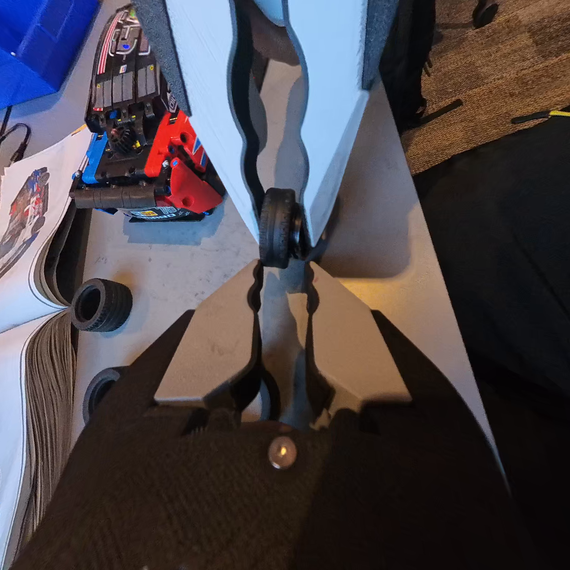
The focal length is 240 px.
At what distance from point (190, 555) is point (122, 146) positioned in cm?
22.0

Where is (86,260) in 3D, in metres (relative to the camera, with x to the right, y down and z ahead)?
(-0.202, -0.025, 0.244)

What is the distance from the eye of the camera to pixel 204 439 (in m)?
0.05

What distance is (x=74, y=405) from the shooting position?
0.20 metres

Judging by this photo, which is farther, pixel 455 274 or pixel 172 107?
pixel 455 274

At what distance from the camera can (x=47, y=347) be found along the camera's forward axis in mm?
197

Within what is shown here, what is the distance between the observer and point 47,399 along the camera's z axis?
187 millimetres

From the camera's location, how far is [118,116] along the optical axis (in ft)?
0.61

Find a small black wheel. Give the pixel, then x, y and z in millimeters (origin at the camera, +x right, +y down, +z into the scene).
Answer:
[276, 228], at (-4, -27, 114)

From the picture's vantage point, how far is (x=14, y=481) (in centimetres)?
17.2

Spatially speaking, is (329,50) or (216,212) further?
(216,212)

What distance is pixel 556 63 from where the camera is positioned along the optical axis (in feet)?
2.45

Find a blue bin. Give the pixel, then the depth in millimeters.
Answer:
[33,46], 334 millimeters

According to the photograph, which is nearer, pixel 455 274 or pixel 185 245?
pixel 185 245

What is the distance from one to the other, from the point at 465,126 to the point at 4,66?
3.705ft

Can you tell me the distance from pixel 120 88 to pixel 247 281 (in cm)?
18.4

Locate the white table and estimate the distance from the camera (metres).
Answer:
(172, 262), 0.201 metres

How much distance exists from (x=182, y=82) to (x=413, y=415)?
0.458 ft

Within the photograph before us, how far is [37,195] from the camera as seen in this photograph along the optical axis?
1.006ft

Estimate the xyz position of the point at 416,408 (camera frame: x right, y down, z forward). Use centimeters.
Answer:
(3.4, 3.2, 6.2)
